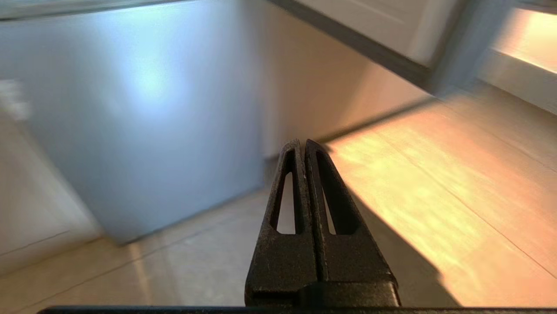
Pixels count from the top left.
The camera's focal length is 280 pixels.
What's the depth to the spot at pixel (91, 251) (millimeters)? Around 1019 millimeters.
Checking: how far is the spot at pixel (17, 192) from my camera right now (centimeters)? Looks like 78.4 centimeters.
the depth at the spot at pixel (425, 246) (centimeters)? The spot at pixel (425, 246) sits about 107.0 centimeters away.
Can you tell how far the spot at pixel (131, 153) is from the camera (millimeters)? Maybe 802 millimeters.
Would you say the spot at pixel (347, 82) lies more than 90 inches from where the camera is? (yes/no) no
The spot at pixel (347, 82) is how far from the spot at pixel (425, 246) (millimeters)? They're about 723 millimeters apart.
